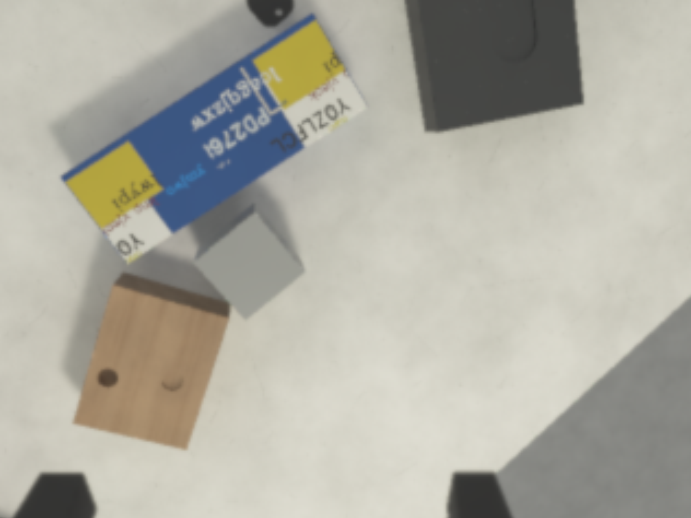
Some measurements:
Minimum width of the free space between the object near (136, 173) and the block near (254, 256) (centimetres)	1.4 cm
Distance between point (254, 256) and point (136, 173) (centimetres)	8.2 cm
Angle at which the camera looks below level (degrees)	76 degrees
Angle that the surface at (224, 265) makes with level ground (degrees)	0 degrees
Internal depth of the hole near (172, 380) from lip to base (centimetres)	0.4 cm
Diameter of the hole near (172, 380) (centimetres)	1.3 cm
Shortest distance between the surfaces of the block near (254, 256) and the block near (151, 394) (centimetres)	0.8 cm
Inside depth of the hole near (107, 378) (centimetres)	1.1 cm
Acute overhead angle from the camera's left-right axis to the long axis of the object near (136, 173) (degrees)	32 degrees
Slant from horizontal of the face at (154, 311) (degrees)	1 degree
